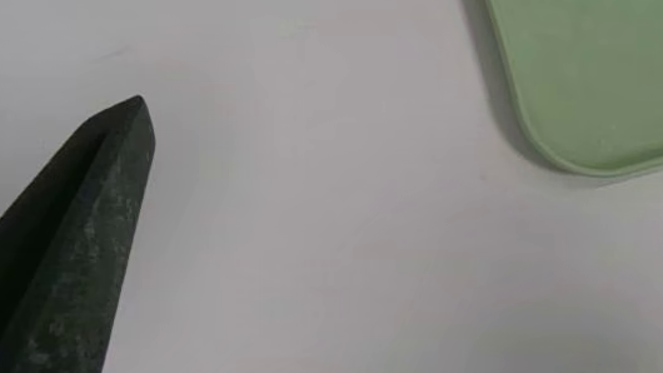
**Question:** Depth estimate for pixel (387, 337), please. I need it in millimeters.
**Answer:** It's 314 mm away.

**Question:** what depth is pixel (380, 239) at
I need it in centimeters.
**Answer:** Around 31.7 cm.

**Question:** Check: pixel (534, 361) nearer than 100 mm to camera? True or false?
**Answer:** false

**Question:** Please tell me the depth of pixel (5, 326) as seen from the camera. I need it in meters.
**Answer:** Estimated at 0.084 m.

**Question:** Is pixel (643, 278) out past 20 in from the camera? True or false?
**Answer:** false

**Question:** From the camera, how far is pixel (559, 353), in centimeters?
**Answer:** I'd say 31.4 cm.

